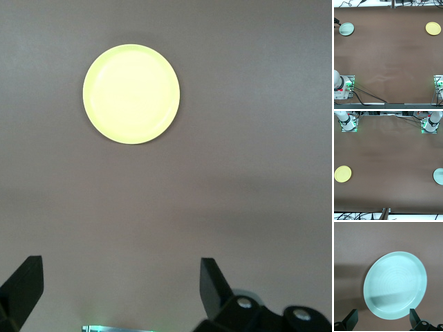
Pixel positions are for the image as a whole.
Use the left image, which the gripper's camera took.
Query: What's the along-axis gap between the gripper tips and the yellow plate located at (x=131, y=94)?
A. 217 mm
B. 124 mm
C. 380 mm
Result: C
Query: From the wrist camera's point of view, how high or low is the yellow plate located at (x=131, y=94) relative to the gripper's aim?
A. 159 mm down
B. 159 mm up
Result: B
